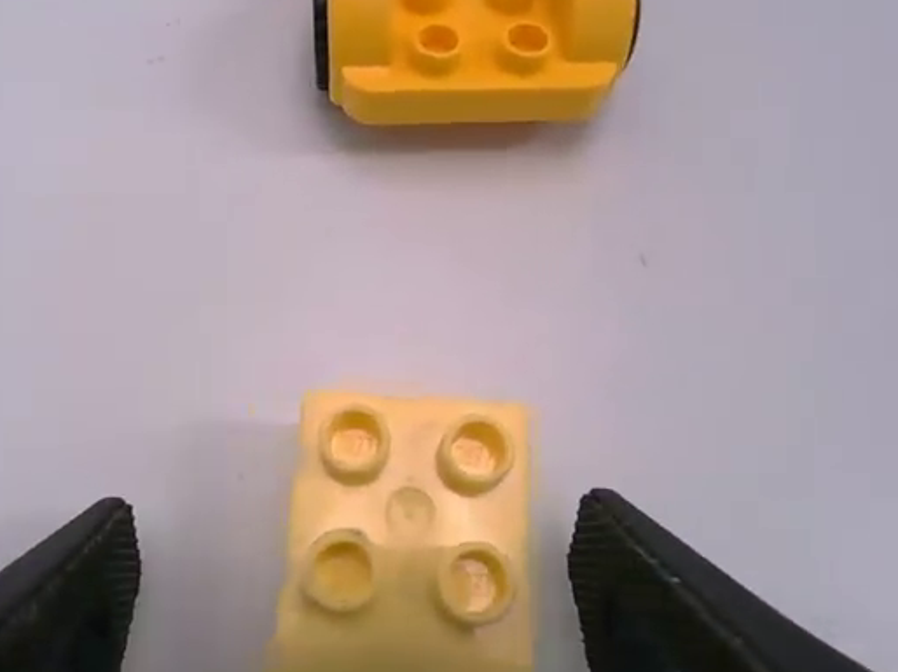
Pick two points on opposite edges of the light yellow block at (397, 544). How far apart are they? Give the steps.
Real span ≈ 2.9 cm
Endpoints: (289, 544), (526, 544)
Span in the image = 526 − 289 = 237 px
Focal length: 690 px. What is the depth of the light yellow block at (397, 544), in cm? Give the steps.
Depth = focal length × real span / span in the image = 690 × 2.9 / 237 = 8.4 cm
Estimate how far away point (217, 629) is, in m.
0.101
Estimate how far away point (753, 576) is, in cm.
10.5
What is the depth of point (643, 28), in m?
0.158
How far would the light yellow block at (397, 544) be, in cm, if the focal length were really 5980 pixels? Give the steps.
Depth = focal length × real span / span in the image = 5980 × 2.9 / 237 = 73.2 cm
